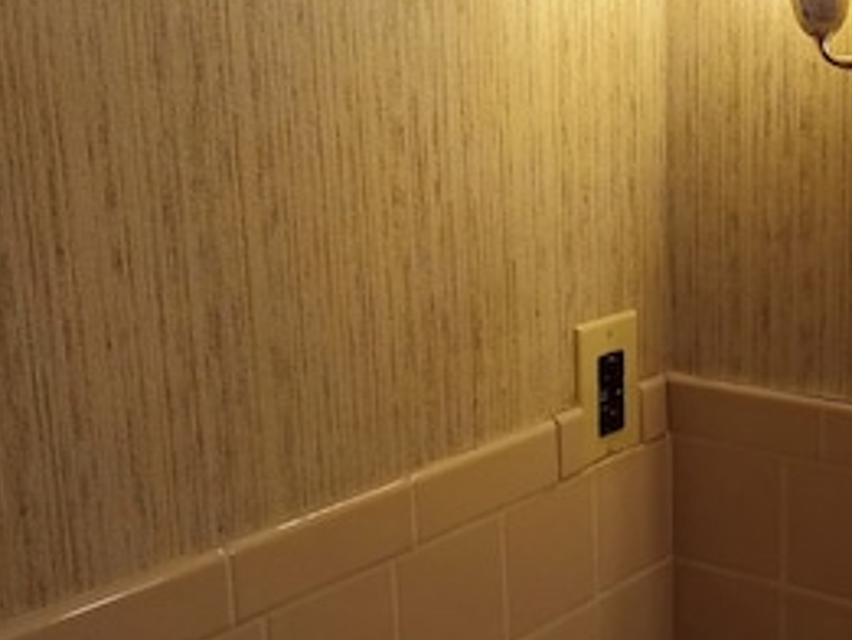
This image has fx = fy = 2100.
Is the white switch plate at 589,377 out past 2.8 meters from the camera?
No
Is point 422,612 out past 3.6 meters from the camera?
No
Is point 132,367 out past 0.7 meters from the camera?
Yes
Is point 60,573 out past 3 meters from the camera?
No
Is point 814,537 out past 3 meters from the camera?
No
